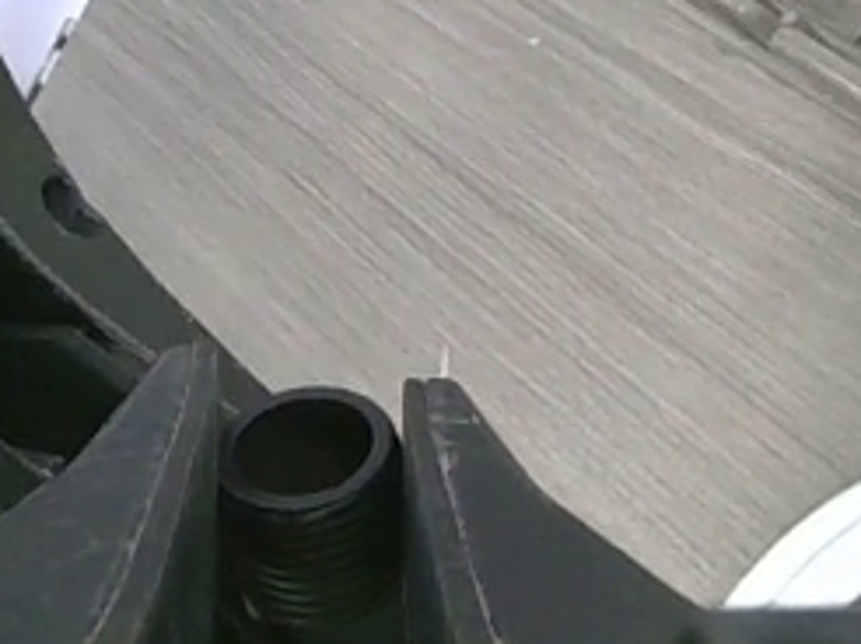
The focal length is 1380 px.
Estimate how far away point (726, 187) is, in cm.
42.4
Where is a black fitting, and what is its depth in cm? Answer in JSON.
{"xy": [313, 470], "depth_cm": 14.2}
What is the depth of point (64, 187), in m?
0.170
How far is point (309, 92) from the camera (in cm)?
56.3
